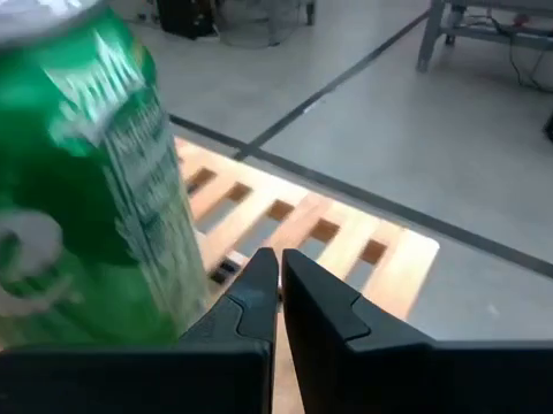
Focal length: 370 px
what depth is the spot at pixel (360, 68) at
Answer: ~8.9 feet
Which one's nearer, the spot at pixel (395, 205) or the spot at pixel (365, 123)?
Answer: the spot at pixel (395, 205)
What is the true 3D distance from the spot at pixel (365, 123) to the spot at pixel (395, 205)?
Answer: ~2.3 feet
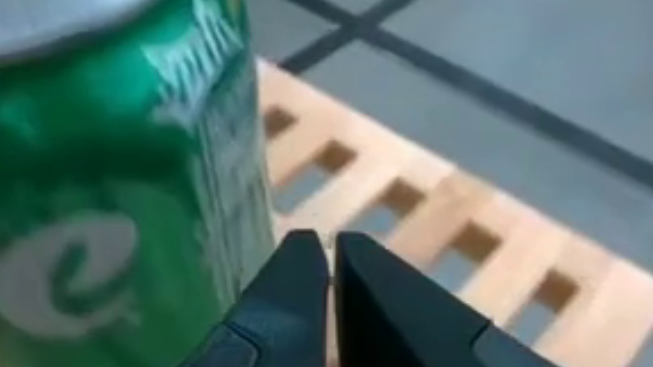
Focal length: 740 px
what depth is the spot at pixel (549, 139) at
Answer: ~5.6 feet
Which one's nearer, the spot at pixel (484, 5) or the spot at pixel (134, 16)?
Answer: the spot at pixel (134, 16)
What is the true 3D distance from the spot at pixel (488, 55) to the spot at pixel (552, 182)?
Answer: ~1.5 feet
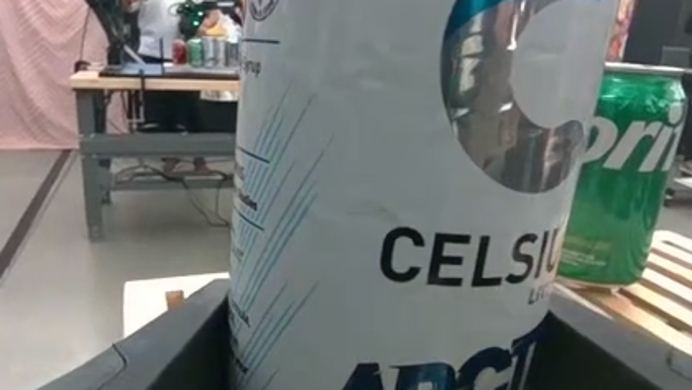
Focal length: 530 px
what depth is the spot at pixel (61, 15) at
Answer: ~13.2 feet
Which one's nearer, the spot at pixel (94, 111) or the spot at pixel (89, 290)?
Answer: the spot at pixel (89, 290)
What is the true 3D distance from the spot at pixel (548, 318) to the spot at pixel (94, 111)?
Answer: ~9.4 feet
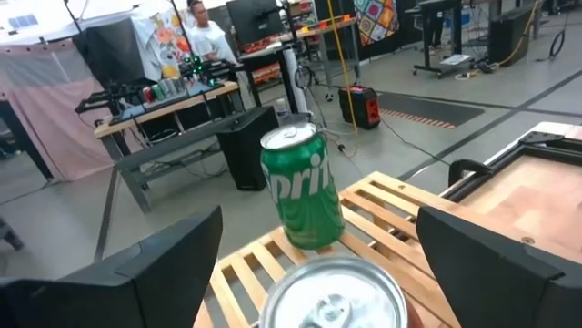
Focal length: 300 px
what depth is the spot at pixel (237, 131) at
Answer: ~7.5 feet
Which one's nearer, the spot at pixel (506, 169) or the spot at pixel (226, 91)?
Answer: the spot at pixel (506, 169)
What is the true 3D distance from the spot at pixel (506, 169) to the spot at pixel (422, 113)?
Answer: ~8.9 feet
